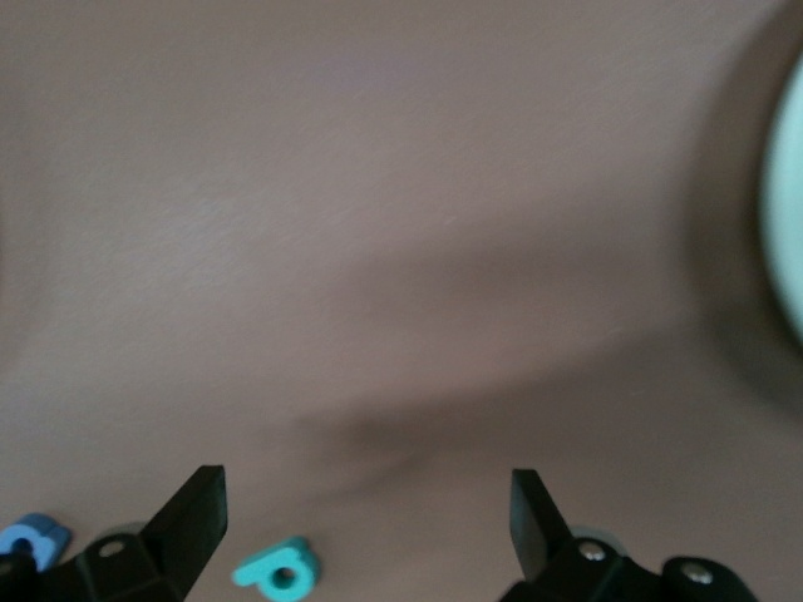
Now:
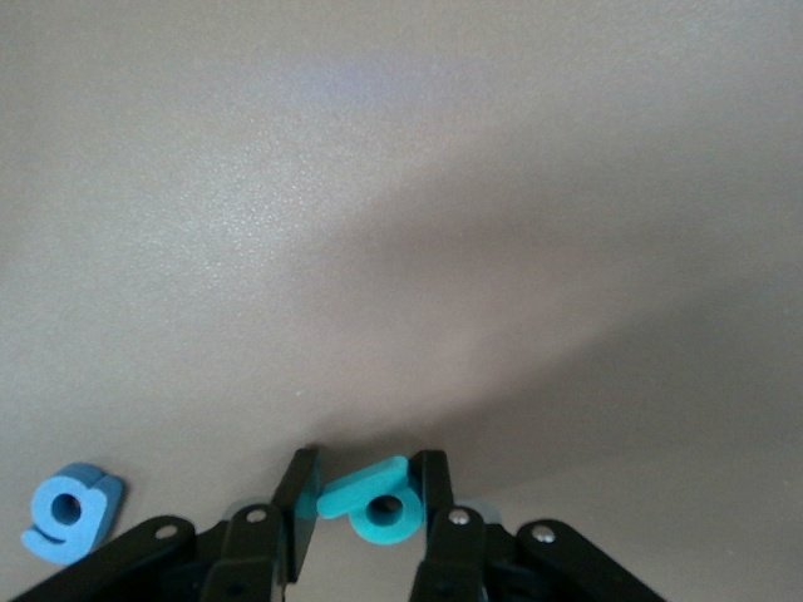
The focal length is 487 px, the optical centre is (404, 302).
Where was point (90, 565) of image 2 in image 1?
on the gripper
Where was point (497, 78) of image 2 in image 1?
[377, 293]
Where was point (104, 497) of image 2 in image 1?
[53, 543]
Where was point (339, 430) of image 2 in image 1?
[238, 515]
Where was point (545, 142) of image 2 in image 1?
[405, 341]
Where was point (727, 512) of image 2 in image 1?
out of view
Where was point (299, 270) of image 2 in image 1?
[223, 399]
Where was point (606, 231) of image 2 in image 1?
[441, 406]
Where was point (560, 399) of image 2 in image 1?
[398, 516]
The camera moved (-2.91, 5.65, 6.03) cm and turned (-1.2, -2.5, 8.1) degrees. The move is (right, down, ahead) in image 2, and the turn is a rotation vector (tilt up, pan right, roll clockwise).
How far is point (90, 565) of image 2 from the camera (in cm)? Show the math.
In image 1: it moves with the camera, so can't triangulate
Depth ~ 9.6 cm
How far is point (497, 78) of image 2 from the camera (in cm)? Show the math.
In image 1: (377, 293)
Lens distortion: small
Without the rotation = (377, 293) rotated by (1.2, 2.5, -8.1) degrees = (396, 285)
Shift in y = 285 - 78 = 207 px
Pixels from centre = 285 - 302 = -17 px
Depth = (focal length * move down - pixels from centre * move ahead) / shift = (487 * 5.65 - (-17) * 6.03) / 207 = (2751.55 - (-102.51)) / 207 = 2854.06 / 207 = 13.8 cm
